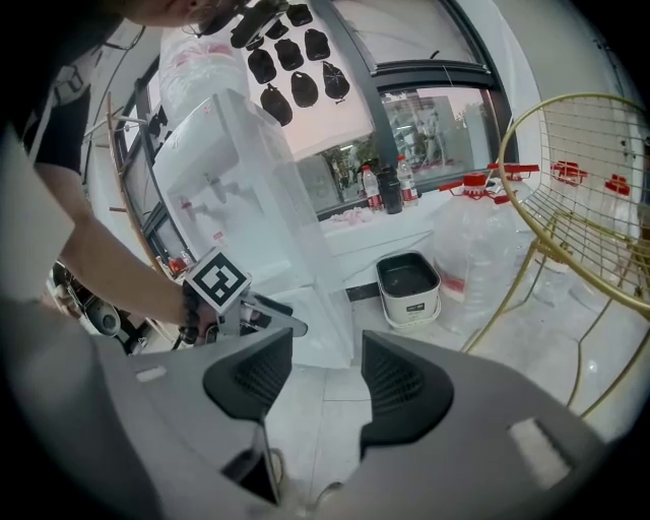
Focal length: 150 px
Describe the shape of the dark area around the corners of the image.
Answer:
Rounded, like a fisheye vignette
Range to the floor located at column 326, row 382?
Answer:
48.4 cm
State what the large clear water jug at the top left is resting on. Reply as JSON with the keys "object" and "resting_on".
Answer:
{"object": "large clear water jug", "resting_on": "white water dispenser"}
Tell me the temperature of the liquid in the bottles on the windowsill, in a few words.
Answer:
Can't tell from the photo
